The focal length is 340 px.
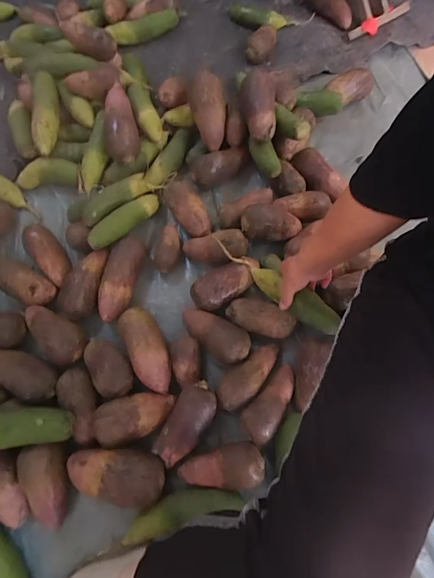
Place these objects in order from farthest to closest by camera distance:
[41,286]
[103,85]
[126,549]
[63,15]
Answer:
[63,15] → [103,85] → [41,286] → [126,549]

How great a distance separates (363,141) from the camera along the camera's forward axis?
90.6cm

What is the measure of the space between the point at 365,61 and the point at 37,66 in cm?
90.8

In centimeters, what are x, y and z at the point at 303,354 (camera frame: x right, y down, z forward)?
(16.2, 12.3, 62.9)

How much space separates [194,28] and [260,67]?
0.288 metres

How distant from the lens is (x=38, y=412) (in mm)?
558

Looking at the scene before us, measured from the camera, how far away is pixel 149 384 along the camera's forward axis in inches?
23.81

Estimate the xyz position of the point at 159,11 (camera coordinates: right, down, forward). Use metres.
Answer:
(-0.171, -0.831, 1.006)

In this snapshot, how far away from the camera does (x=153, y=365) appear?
0.602 metres

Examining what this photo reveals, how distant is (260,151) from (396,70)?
1.933 feet

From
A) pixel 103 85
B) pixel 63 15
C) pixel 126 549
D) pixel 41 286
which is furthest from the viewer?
pixel 63 15

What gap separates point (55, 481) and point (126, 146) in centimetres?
66.5

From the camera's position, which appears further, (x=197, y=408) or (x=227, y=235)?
(x=227, y=235)

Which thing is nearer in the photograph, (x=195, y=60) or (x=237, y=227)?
(x=237, y=227)

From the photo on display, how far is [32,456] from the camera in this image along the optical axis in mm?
549

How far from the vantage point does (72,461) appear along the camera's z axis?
56.2 cm

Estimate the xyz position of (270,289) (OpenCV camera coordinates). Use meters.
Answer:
(0.100, 0.001, 0.630)

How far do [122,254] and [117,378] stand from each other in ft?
0.840

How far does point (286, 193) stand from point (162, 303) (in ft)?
1.256

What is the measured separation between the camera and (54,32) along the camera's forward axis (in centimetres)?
100.4

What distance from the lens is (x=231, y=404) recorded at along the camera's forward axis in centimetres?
58.0

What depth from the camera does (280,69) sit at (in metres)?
0.997

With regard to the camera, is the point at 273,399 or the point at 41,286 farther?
the point at 41,286
